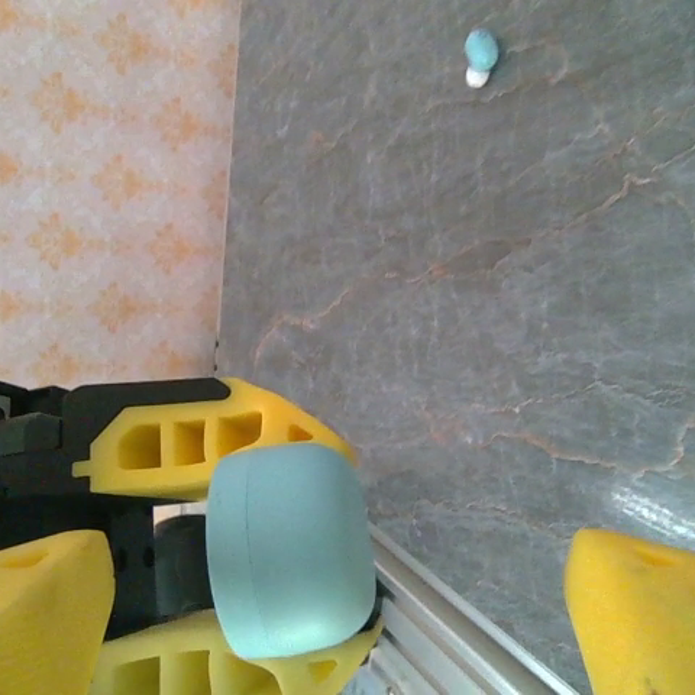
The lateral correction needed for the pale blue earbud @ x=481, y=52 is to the right.
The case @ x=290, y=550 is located 14 mm from the end effector's fingertips.
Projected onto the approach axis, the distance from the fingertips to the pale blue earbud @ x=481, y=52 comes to 262 mm.
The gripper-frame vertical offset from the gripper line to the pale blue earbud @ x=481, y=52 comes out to 80 mm up.
